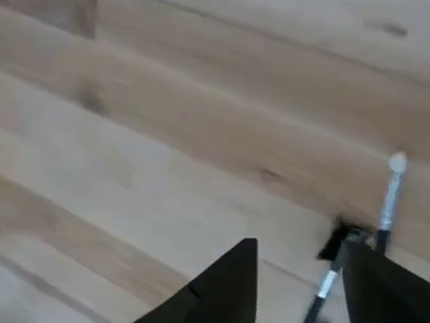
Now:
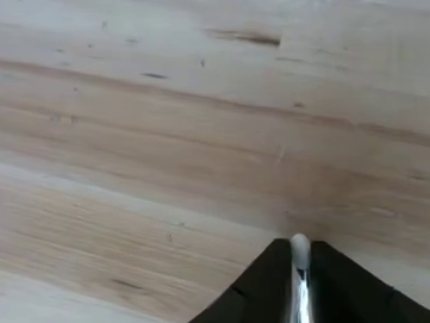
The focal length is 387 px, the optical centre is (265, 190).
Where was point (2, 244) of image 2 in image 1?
[190, 137]
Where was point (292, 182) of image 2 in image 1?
[395, 119]
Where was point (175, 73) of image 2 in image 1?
[337, 42]
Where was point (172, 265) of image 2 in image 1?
[303, 163]
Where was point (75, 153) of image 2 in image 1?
[258, 83]
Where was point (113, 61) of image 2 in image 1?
[300, 30]
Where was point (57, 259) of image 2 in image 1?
[225, 151]
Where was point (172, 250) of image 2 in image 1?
[306, 154]
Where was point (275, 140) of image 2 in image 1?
[391, 91]
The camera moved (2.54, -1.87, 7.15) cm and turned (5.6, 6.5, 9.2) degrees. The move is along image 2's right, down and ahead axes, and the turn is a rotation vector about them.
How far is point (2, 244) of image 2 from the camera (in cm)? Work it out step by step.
In image 1: (190, 137)
Lens distortion: small
Without the rotation = (190, 137) rotated by (-5.6, -6.5, -9.2) degrees = (139, 191)
Disparity in x = 139 - 2 = 137 px
Pixels from centre = 139 - 265 = -126 px
Depth = (focal length * move right - pixels from centre * move ahead) / disparity = (387 * 2.54 - (-126) * 7.15) / 137 = (982.98 - (-900.9)) / 137 = 1883.88 / 137 = 13.8 cm
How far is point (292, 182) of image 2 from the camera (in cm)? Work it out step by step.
In image 1: (395, 119)
Lens distortion: small
Without the rotation = (395, 119) rotated by (-5.6, -6.5, -9.2) degrees = (337, 143)
Disparity in x = 337 - 292 = 45 px
Pixels from centre = 337 - 265 = 72 px
Depth = (focal length * move right - pixels from centre * move ahead) / disparity = (387 * 2.54 - 72 * 7.15) / 45 = (982.98 - 514.8) / 45 = 468.18 / 45 = 10.4 cm
